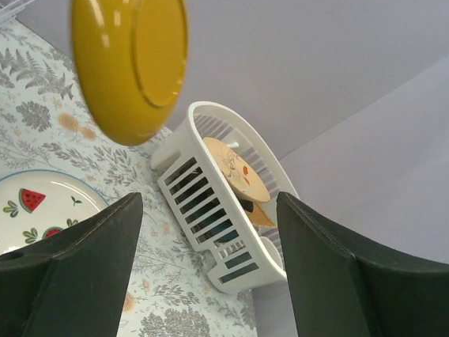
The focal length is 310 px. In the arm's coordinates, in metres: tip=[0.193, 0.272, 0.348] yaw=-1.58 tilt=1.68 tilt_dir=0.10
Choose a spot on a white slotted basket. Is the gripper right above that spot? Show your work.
White slotted basket: at (212, 217)
Where the gripper would land: below the image
Offset right in the image ≈ 0.254 m
Offset up in the image ≈ 0.267 m
Image right, in the arm's axes = (cos(yaw), sin(yaw)) = (cos(-1.58), sin(-1.58)) = (-0.009, -1.000)
Image up, in the arm's axes = (-sin(yaw), cos(yaw)) = (1.000, -0.009)
Move = offset right × image right + offset up × image up = 0.254 × (-0.009, -1.000) + 0.267 × (1.000, -0.009) = (0.265, -0.256) m
Target = tip + move = (0.193, 0.272) + (0.265, -0.256) = (0.458, 0.016) m
Distance to move = √(0.265² + (-0.256)²) = 0.368 m
Lined up (within 0.02 m)? 0.368 ≥ 0.02, so no
